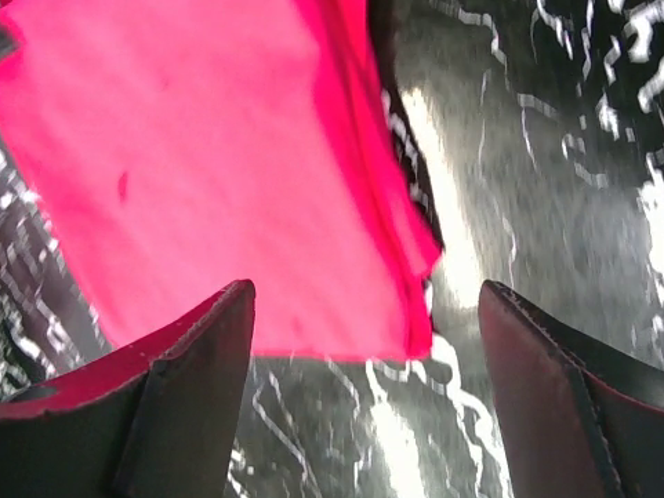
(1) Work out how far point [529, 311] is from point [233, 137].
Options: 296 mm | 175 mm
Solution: 175 mm
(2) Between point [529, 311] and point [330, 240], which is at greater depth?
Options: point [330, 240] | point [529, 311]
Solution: point [330, 240]
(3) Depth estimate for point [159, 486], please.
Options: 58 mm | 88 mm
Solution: 88 mm
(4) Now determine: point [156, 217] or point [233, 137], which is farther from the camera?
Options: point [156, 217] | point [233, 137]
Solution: point [156, 217]
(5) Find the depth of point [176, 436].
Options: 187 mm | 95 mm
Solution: 95 mm
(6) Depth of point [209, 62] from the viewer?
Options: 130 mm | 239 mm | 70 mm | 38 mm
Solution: 239 mm
